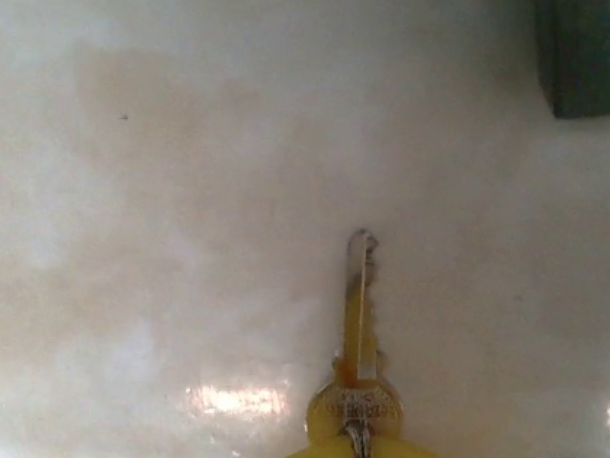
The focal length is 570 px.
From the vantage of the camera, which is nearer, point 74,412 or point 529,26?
point 529,26

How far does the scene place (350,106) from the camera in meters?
0.09

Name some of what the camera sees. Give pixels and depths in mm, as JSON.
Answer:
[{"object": "key", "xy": [358, 335], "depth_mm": 93}, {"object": "table", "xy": [109, 262], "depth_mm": 103}]

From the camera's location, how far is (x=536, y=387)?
0.09 m

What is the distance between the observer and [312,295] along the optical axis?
0.09m

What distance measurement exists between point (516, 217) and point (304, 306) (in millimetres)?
37

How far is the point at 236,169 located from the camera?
0.09 meters

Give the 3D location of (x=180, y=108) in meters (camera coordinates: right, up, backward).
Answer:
(-0.020, 0.019, -0.094)

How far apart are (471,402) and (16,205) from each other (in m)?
0.09

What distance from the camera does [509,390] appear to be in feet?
0.29

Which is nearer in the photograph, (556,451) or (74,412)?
(556,451)

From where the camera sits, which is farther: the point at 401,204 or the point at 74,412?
the point at 74,412

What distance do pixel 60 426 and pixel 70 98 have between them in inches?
2.43

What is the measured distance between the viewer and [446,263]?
88 mm

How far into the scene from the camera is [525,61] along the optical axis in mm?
80

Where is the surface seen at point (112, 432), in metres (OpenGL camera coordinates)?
(-0.036, -0.039, -0.110)

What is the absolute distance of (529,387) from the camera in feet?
0.29
